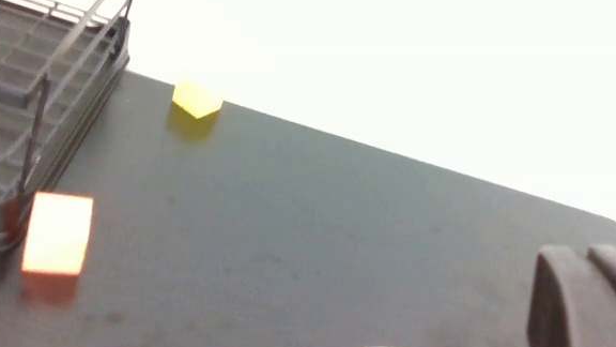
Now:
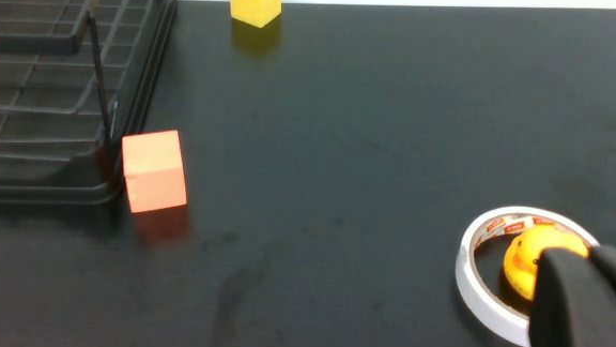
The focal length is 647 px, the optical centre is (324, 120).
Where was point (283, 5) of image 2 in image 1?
[224, 103]
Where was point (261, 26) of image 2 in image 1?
[198, 116]
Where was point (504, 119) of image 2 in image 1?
[397, 262]
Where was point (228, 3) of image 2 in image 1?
[173, 87]
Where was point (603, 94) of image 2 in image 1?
[487, 262]
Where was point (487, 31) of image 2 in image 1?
[400, 176]
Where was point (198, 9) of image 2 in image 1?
[142, 83]
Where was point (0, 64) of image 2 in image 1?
out of view
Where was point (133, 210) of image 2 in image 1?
[24, 267]
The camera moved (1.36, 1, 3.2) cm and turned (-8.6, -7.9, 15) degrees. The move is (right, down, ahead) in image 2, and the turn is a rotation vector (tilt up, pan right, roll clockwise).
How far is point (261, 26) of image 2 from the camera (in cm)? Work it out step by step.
Match in image 1: (198, 116)
Lens distortion: small
Corrected for the turn = (198, 116) rotated by (8.6, 7.9, -15) degrees = (278, 41)
Parallax in x = 278 - 261 = 17 px
Pixels from centre = 278 - 324 = -46 px
Depth = (focal length · move right - pixels from centre · move ahead) / parallax = (647 · 1.36 - (-46) · 3.2) / 17 = (879.92 - (-147.2)) / 17 = 1027.12 / 17 = 60.4 cm
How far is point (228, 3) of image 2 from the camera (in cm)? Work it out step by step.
Match in image 1: (173, 87)
Lens distortion: small
Corrected for the turn = (173, 87) rotated by (8.6, 7.9, -15) degrees = (246, 20)
Parallax in x = 246 - 228 = 18 px
Pixels from centre = 246 - 324 = -78 px
Depth = (focal length · move right - pixels from centre · move ahead) / parallax = (647 · 1.36 - (-78) · 3.2) / 18 = (879.92 - (-249.6)) / 18 = 1129.52 / 18 = 62.8 cm
